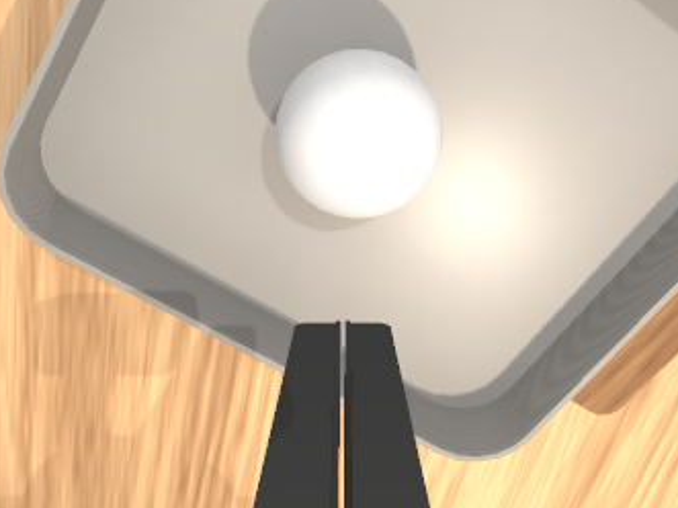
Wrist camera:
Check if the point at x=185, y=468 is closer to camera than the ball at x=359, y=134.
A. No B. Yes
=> A
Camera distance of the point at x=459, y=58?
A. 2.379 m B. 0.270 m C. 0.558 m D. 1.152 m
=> B
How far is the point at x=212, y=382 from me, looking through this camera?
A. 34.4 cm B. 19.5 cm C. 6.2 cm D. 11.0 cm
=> A
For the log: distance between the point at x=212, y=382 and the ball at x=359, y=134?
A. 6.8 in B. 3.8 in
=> A
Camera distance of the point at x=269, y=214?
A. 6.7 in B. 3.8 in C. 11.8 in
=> C
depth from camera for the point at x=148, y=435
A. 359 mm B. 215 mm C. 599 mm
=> A
